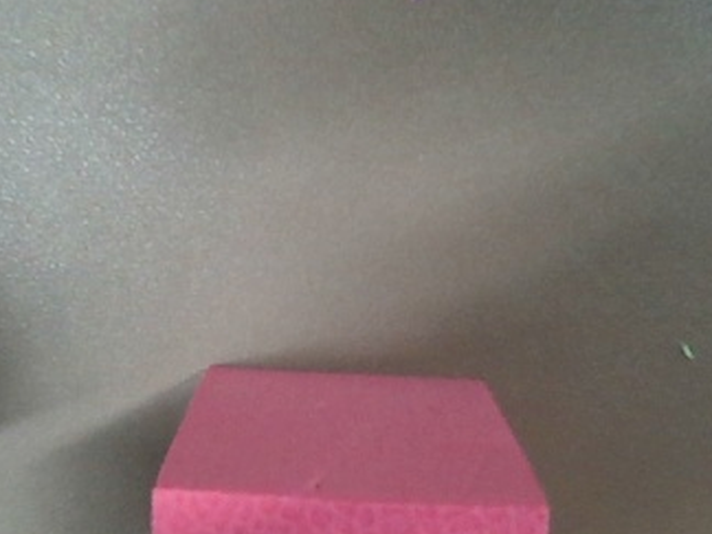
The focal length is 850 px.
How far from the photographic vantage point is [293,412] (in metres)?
0.158

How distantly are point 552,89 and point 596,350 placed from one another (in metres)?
0.055

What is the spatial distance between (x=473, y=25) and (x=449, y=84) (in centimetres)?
1.2

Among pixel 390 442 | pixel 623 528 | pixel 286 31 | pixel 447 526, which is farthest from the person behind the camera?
pixel 623 528

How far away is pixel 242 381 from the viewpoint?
6.81 inches

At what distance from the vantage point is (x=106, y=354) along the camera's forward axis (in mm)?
179

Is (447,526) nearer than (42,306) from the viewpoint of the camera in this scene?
Yes

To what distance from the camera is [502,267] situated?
17.7 centimetres

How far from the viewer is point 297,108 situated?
0.170 metres

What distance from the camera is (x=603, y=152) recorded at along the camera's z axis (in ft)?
0.568

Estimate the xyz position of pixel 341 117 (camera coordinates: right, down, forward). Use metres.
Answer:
(-0.003, -0.029, 0.171)

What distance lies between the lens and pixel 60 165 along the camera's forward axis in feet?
0.561

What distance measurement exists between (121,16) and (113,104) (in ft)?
0.054

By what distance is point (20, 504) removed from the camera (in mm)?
186

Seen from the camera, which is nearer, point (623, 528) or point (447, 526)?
point (447, 526)

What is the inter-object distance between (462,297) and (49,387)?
0.090m

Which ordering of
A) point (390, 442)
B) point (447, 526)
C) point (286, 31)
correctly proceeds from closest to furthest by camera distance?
1. point (447, 526)
2. point (390, 442)
3. point (286, 31)

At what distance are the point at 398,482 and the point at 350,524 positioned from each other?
0.038 ft

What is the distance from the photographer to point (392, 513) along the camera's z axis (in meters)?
0.124

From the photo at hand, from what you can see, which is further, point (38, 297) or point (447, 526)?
point (38, 297)

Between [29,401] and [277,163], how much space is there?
7.4cm

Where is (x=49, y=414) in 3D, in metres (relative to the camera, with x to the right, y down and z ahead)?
(-0.067, 0.032, 0.182)

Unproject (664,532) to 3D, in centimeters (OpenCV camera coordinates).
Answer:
(7.0, 6.1, 19.1)
